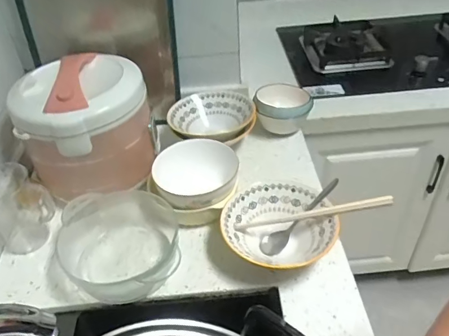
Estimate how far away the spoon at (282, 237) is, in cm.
69.5
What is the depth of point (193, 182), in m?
0.718
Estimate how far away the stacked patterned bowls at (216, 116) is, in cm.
90.5
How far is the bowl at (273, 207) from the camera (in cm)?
68.4
